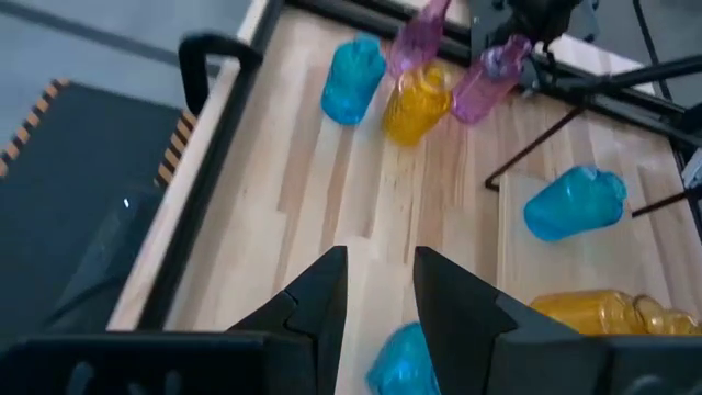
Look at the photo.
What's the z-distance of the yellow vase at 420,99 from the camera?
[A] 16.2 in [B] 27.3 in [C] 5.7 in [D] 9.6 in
A

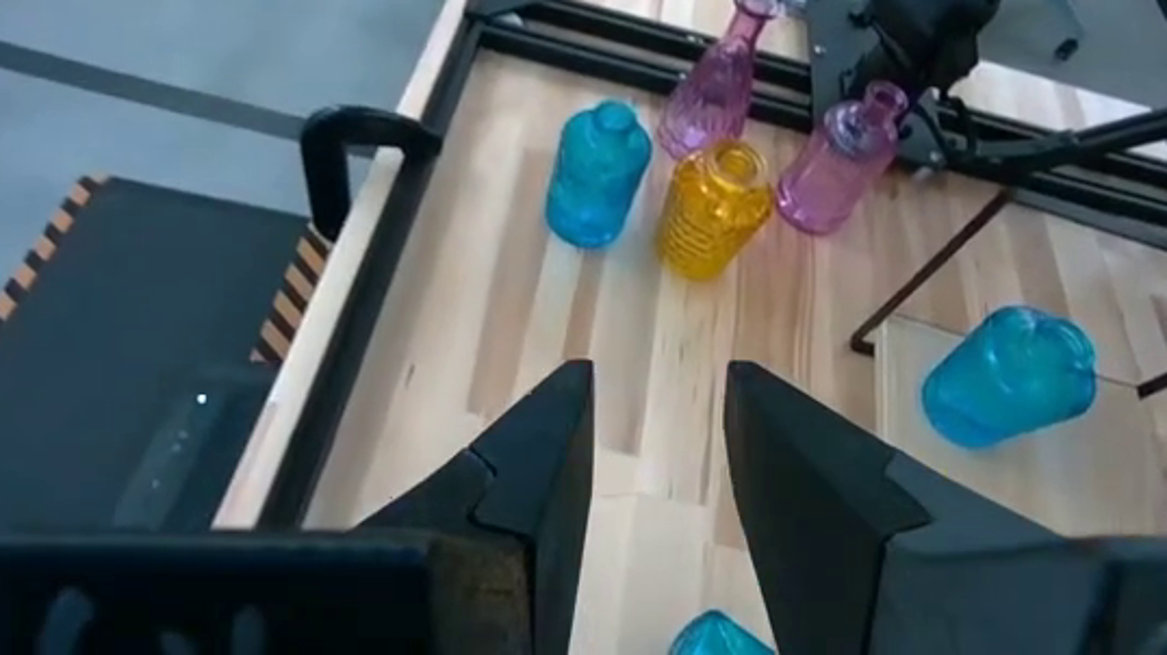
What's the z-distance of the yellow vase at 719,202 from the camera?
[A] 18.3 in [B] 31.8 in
A

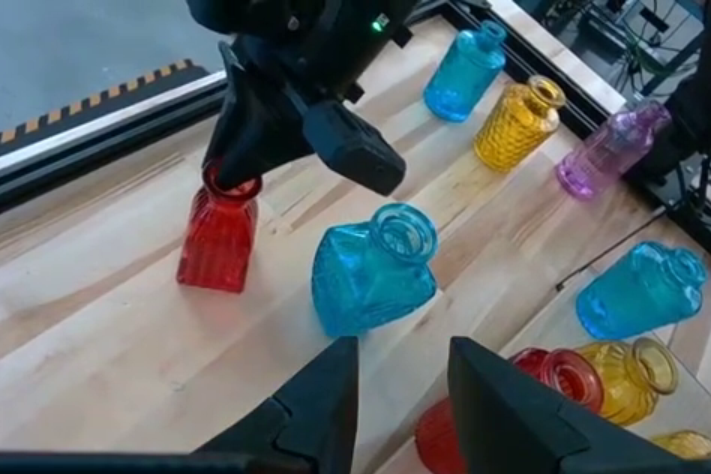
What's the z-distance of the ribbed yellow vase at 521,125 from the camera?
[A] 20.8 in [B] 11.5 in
A

